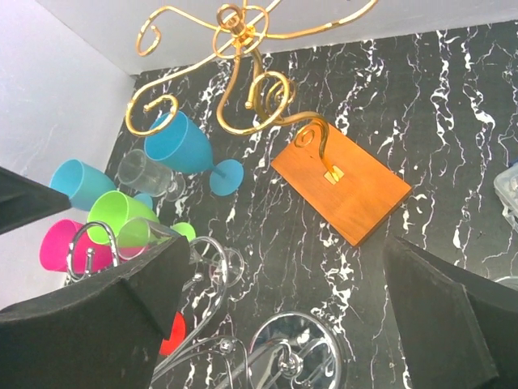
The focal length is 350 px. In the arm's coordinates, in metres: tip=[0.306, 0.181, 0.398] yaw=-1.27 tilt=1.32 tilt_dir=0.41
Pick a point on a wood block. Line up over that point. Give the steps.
Wood block: pixel (356, 202)
Spot straight below the gripper: (403, 317)
Gap right in the picture ≈ -0.042 m
Gap up in the picture ≈ 0.166 m
Picture right, in the arm's axes = (cos(yaw), sin(yaw)) = (cos(-1.27), sin(-1.27)) = (0.296, -0.955)
Picture up, in the arm's axes = (-sin(yaw), cos(yaw)) = (0.955, 0.296)
Move = gap right * picture right + gap up * picture up = -0.042 * (0.296, -0.955) + 0.166 * (0.955, 0.296) = (0.146, 0.089) m
New position = tip + move = (0.306, 0.181) + (0.146, 0.089) = (0.452, 0.270) m
Distance to move = sqrt(0.146^2 + 0.089^2) = 0.171 m
Already lined up (within 0.02 m)? 0.171 >= 0.02, so no
